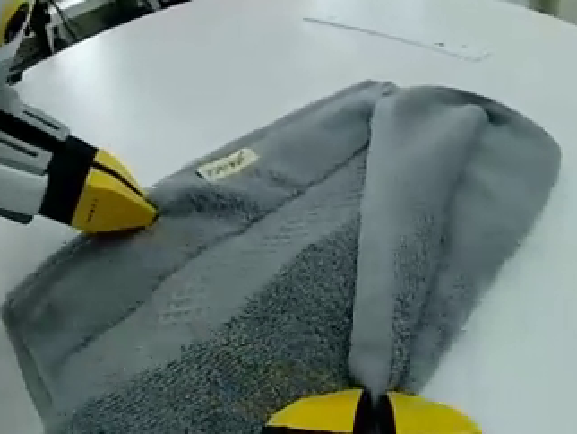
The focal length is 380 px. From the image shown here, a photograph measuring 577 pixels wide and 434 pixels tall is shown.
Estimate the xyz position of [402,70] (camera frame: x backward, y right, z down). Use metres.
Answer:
(-0.371, 0.117, -0.158)

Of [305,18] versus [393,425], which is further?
[305,18]

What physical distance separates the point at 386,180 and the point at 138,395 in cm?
14.4

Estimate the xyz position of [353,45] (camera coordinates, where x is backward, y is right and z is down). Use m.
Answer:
(-0.440, 0.076, -0.218)

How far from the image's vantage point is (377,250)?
14.7 cm

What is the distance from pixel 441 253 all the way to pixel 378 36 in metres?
0.420

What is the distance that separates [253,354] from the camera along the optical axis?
0.123 m

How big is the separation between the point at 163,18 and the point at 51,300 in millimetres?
725

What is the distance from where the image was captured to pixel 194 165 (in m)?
0.235

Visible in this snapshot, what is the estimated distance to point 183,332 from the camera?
0.132 metres

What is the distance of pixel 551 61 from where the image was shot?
41.3 cm

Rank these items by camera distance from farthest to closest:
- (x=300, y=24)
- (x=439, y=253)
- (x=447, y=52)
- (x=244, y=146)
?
(x=300, y=24) → (x=447, y=52) → (x=244, y=146) → (x=439, y=253)

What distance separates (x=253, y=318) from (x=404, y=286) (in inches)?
2.22

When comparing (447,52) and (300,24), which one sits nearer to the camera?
(447,52)

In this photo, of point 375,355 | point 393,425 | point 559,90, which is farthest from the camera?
point 559,90

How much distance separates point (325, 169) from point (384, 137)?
0.134ft

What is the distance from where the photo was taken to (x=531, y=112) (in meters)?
0.297

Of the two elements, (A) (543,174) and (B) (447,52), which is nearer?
(A) (543,174)

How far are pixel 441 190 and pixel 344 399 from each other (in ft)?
0.375

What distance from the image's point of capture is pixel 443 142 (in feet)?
0.652

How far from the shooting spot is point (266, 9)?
650 millimetres

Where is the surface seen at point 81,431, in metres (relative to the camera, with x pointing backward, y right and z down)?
(-0.108, -0.081, 0.076)

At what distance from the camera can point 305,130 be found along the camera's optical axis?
250 millimetres
